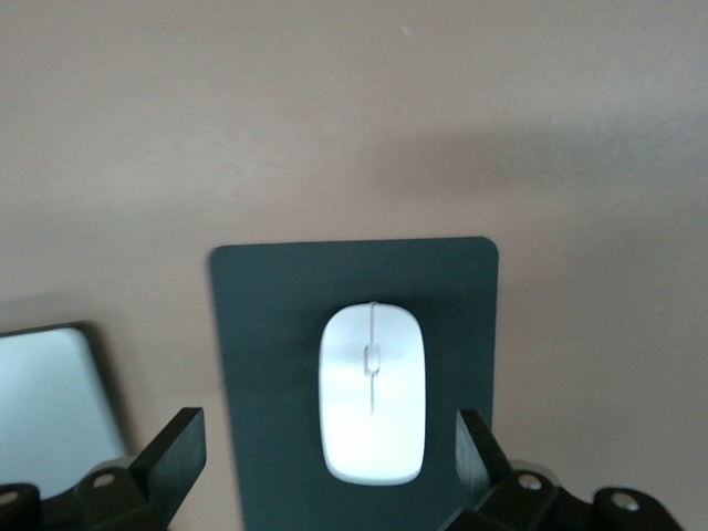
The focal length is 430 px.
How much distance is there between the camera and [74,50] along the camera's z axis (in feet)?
0.727

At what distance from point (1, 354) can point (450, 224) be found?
27.7 centimetres

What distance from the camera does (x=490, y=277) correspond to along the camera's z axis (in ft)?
0.785

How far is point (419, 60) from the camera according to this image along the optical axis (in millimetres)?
215

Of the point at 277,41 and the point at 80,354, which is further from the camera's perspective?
the point at 80,354

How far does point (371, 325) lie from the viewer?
0.229 m

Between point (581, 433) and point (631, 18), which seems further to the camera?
point (581, 433)

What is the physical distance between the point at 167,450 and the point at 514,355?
19.6 centimetres

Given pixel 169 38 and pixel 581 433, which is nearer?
pixel 169 38

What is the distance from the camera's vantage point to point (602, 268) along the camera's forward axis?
0.236 meters

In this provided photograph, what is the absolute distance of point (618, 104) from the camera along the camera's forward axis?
8.50 inches

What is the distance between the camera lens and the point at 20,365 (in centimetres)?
25.7

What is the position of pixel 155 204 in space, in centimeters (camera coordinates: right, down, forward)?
(-11.3, -3.7, 23.9)

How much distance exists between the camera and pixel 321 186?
0.762 ft

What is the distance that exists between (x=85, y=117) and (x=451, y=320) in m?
0.230

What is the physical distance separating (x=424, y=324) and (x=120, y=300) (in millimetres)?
180

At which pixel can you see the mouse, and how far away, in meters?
[372,393], 0.234 meters

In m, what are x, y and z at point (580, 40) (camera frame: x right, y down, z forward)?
(0.110, -0.114, 0.210)
